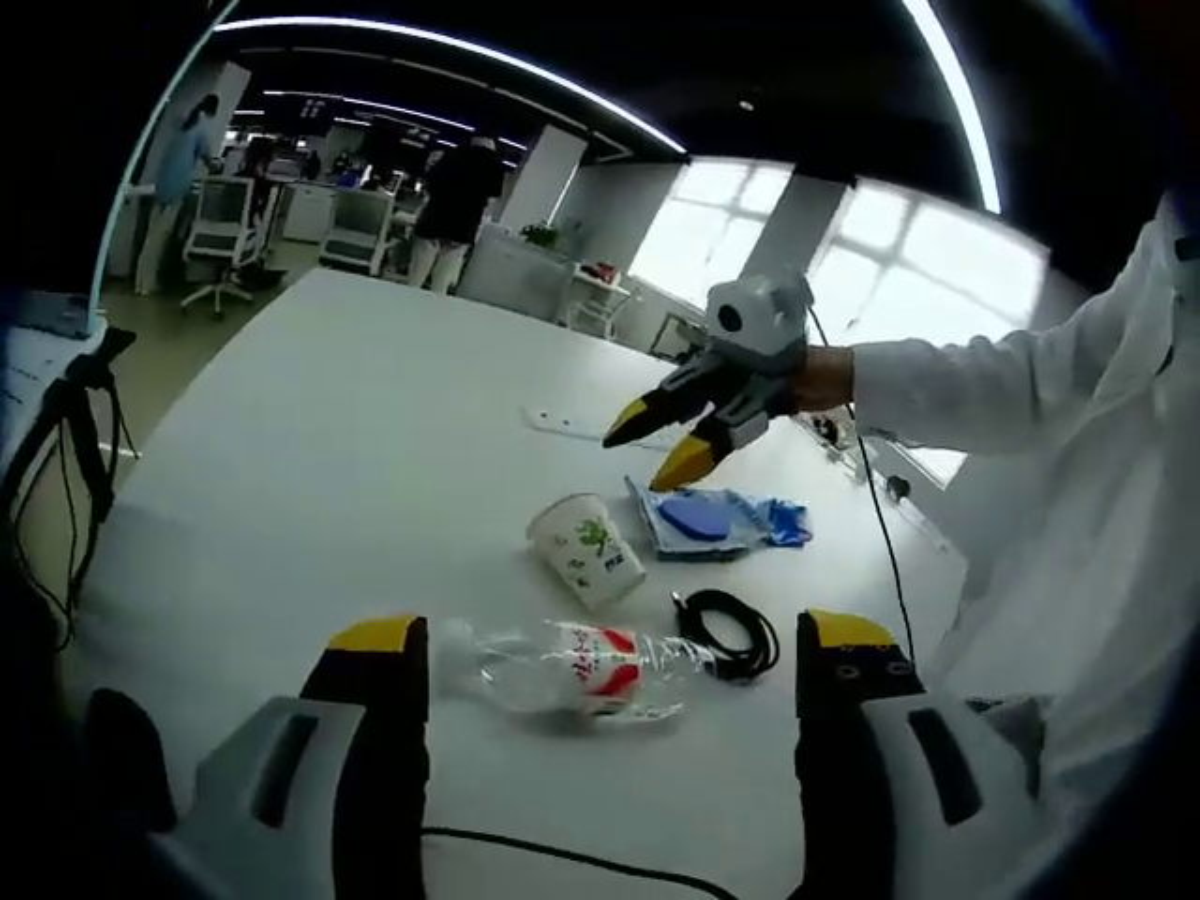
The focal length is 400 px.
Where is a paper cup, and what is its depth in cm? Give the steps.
Location: (584, 550)
Endpoints: (553, 503), (618, 601)
Size in pixels = sqrt((618 - 553)**2 + (601 - 503)**2) = 118 px
Real size ~ 9.0 cm
Distance = focal length * real size / size in pixels = 400 * 9.0 / 118 = 30.5 cm
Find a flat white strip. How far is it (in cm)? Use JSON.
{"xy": [572, 424], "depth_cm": 57.4}
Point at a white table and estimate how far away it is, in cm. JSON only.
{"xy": [336, 432], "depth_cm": 32.1}
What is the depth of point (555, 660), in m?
0.19
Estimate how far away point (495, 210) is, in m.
4.85
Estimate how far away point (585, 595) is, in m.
0.28
